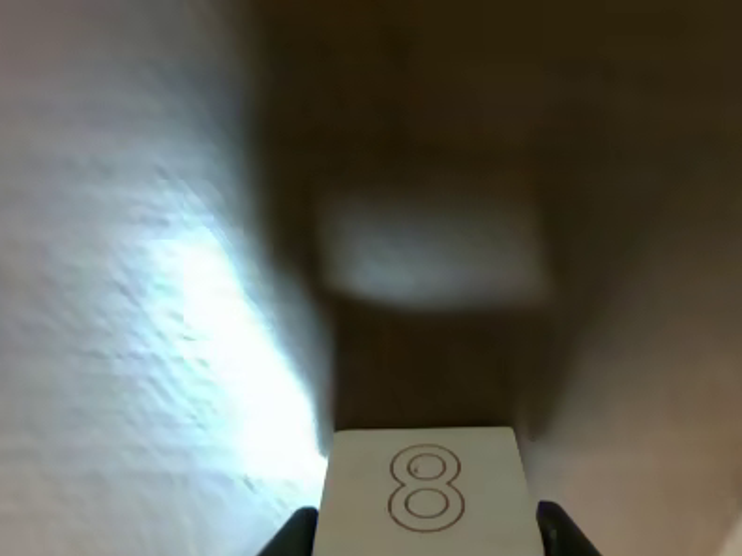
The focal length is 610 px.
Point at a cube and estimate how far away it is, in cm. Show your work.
Pixel: (430, 549)
Edges: (313, 551), (542, 551)
Apparent span = 542 − 313 = 229 px
Physical span ≈ 2.9 cm
Depth = focal length × physical span ÷ apparent span = 610 × 2.9 ÷ 229 = 7.7 cm
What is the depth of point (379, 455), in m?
0.10
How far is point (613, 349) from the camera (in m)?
0.10
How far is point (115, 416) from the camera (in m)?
0.10
